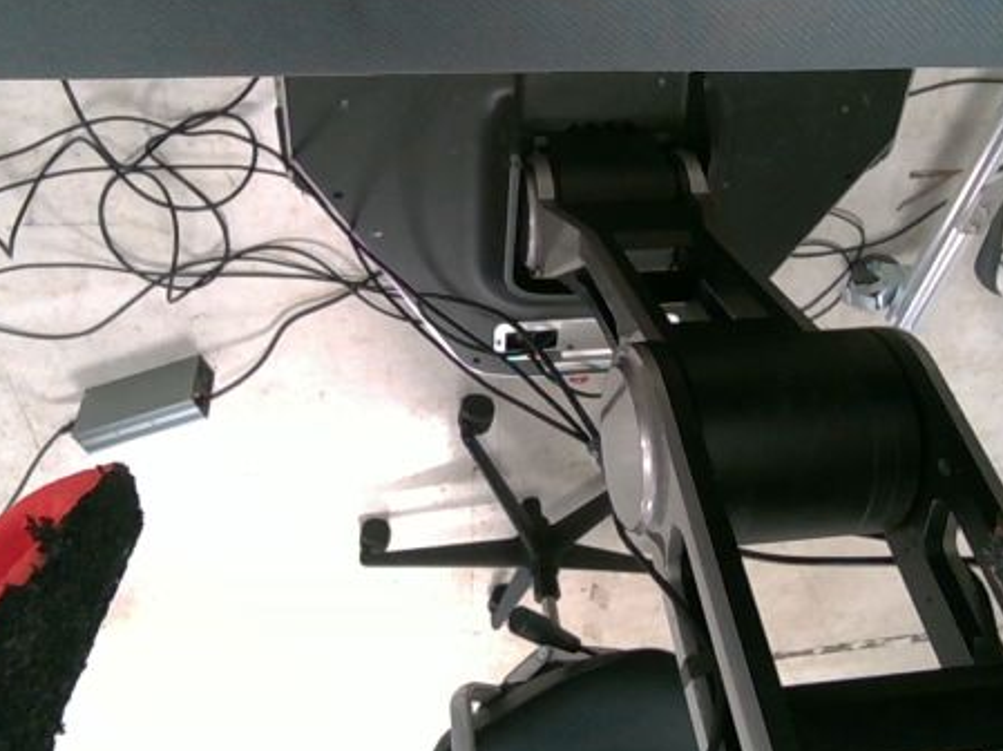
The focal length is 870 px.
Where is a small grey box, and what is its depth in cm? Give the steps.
Location: (141, 403)
Endpoints: (73, 424), (214, 381)
Apparent span = sqrt((214 - 73)**2 + (424 - 381)**2) = 147 px
Physical span ~ 22.6 cm
Distance = focal length * physical span / apparent span = 870 * 22.6 / 147 = 133.8 cm
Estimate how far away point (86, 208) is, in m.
1.169
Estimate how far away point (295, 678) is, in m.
2.003
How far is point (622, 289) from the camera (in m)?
0.624
